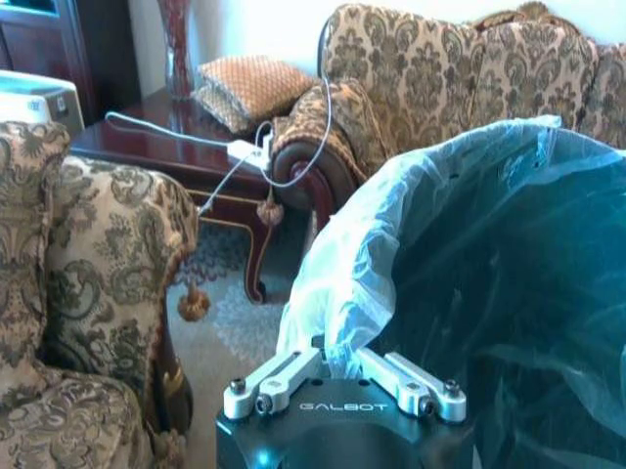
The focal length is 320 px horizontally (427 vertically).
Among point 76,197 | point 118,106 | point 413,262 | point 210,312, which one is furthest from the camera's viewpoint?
point 118,106

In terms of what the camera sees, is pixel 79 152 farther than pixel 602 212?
Yes

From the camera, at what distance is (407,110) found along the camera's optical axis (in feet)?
5.044

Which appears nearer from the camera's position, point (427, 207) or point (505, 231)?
point (427, 207)

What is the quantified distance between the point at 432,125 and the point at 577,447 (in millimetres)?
1467

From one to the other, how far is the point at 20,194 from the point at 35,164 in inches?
2.07

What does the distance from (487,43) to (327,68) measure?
0.770m

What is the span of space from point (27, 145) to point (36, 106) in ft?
3.057

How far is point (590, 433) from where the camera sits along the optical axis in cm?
23.1

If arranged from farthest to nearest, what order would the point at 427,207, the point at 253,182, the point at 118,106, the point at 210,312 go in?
the point at 118,106 → the point at 210,312 → the point at 253,182 → the point at 427,207

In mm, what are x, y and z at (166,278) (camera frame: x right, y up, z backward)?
(-326, -66, -695)

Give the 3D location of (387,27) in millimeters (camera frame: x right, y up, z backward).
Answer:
(338, 741, -1480)

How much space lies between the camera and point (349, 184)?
1.127 metres

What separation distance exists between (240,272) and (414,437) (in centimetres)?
156.6

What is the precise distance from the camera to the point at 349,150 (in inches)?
46.48

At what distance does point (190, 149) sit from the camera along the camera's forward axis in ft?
4.328

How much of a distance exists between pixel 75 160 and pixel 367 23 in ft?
4.109

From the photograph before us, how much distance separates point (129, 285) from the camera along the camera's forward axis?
0.661 m

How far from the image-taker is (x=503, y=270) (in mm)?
254

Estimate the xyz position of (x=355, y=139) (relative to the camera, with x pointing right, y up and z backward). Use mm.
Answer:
(150, 282, -1199)

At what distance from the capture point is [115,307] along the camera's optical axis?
2.162ft

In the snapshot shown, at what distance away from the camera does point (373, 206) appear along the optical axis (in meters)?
0.184

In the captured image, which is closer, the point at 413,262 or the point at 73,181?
the point at 413,262
